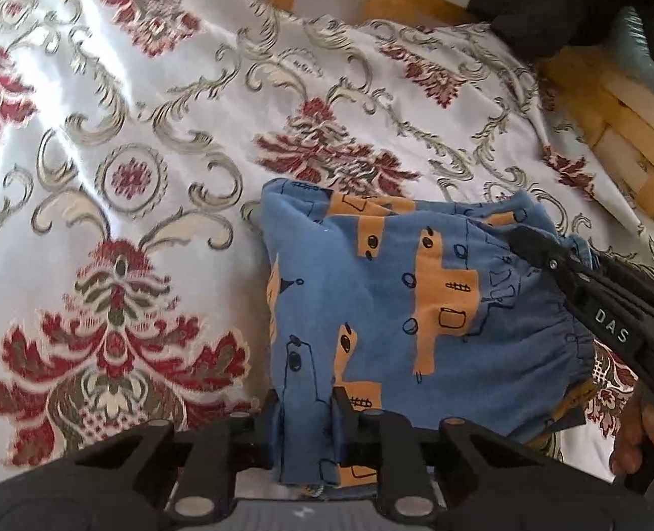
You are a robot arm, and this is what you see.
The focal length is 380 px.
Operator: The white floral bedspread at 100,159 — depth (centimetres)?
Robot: 28.1
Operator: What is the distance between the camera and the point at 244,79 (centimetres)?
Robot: 39.9
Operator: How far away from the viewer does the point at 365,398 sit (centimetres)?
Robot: 17.4
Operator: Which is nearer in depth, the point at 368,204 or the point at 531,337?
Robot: point at 531,337
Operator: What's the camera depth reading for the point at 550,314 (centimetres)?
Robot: 18.9
